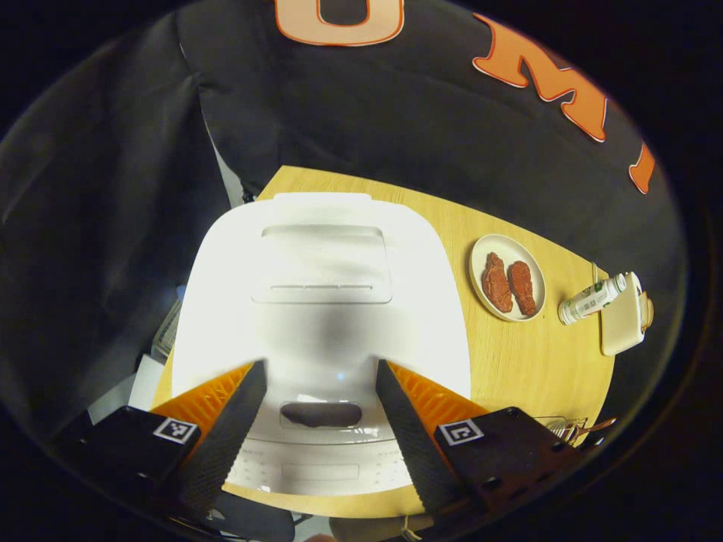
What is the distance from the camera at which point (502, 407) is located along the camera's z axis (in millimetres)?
297

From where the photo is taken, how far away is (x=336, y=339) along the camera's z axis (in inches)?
7.01

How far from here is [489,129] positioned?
1.242ft

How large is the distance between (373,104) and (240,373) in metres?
0.584

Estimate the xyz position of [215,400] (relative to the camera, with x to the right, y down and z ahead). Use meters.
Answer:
(-0.071, 0.076, 0.089)

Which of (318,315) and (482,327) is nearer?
(318,315)

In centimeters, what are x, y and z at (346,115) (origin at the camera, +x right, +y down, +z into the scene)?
(-1.6, -41.8, 46.2)

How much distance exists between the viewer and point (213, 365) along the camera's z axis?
0.145m

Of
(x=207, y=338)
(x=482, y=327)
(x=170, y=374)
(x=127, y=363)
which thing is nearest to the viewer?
(x=207, y=338)

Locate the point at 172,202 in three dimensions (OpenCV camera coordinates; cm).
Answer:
(-55.6, -24.4, 53.6)

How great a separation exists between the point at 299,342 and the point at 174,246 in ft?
2.404

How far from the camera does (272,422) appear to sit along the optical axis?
5.35 inches

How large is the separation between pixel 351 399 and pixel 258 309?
0.356 ft

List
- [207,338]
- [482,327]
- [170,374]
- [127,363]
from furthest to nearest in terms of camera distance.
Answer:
1. [127,363]
2. [482,327]
3. [170,374]
4. [207,338]

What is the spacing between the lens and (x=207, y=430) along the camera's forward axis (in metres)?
0.063

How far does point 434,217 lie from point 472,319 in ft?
0.881

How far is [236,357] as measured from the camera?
0.154 meters

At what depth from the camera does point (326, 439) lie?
136 millimetres

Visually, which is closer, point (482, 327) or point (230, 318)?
point (230, 318)

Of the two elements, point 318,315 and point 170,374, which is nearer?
point 318,315

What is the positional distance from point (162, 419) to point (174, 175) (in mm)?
742

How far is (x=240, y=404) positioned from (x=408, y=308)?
151 mm

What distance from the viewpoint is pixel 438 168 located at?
53.2 cm
